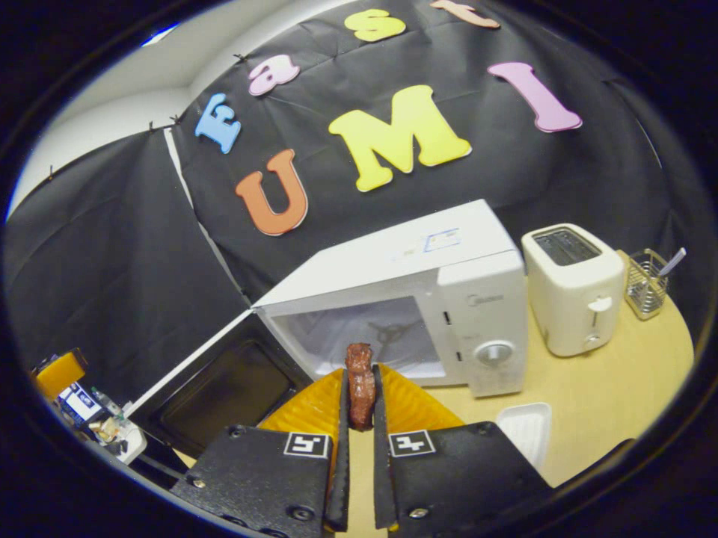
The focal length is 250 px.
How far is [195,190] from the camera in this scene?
93.2 centimetres

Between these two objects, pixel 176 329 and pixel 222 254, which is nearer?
pixel 176 329

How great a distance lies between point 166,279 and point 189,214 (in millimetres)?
319

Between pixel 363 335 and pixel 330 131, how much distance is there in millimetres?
693

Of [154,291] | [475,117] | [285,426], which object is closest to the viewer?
[285,426]

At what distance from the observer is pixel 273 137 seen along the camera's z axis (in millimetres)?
705

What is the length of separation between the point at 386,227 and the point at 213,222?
2.723 ft

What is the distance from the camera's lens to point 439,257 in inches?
9.82

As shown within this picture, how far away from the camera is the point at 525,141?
430 mm

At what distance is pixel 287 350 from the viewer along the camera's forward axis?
1.316ft

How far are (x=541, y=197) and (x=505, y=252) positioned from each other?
502mm

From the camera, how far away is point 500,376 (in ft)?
0.747

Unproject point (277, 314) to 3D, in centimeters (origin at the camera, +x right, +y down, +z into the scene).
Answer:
(-13.3, 8.4, 36.8)

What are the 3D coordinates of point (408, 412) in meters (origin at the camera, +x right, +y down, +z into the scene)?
(0.023, 0.073, 0.087)

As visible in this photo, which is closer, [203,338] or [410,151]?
[410,151]

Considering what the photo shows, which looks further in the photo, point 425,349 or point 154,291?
point 154,291

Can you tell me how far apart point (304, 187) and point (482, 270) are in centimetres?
71.7

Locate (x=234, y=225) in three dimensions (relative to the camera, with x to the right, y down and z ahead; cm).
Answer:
(-54.8, -22.3, 93.3)

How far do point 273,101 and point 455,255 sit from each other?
0.903m

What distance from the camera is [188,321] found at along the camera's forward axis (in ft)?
2.428

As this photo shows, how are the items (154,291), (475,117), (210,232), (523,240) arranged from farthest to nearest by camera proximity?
(210,232), (154,291), (475,117), (523,240)

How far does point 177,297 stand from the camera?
0.725m

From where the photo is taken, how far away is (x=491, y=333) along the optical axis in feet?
0.667
